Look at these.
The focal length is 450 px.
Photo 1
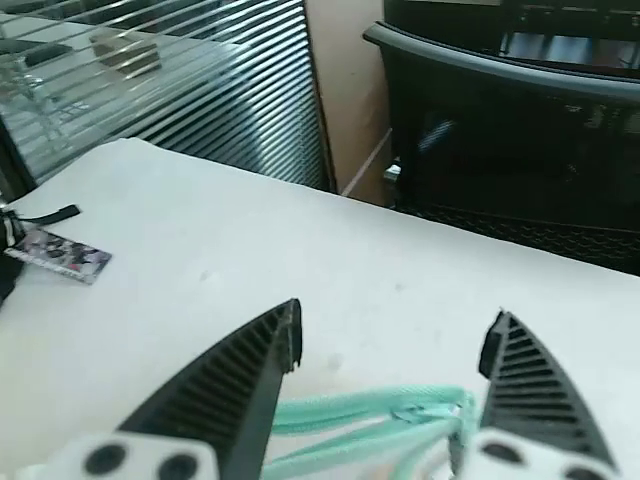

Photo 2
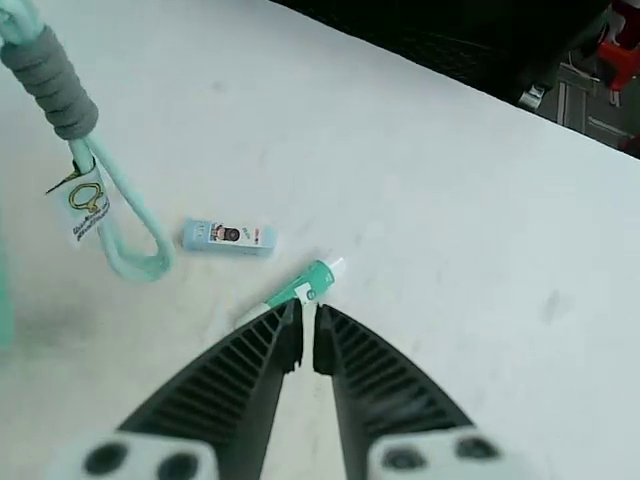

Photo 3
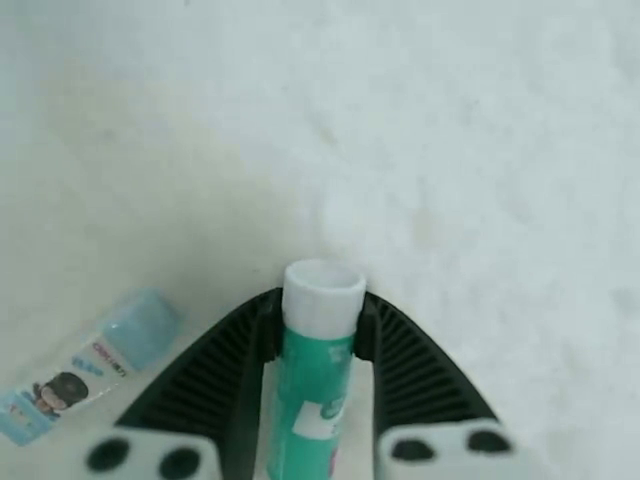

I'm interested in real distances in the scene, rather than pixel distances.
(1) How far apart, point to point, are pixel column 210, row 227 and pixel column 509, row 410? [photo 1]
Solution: ~565 millimeters
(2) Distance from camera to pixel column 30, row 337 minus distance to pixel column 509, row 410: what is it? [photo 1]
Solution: That's about 411 millimeters.
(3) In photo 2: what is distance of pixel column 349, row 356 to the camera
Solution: Roughly 116 millimeters from the viewpoint.
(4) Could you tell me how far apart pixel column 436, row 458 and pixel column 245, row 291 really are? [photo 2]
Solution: My estimate is 254 millimeters.
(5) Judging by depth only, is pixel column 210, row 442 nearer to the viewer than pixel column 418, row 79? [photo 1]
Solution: Yes
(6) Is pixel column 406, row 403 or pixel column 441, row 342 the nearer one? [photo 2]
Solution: It's pixel column 406, row 403.
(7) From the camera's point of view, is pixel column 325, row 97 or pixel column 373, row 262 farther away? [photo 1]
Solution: Pixel column 325, row 97 lies farther out.
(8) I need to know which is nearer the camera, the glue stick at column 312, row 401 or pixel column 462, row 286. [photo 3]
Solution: Pretty sure it's the glue stick at column 312, row 401.
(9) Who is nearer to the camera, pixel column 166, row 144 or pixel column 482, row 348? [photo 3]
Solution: That would be pixel column 166, row 144.
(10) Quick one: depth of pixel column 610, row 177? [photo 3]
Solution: I'd say 137 millimeters.
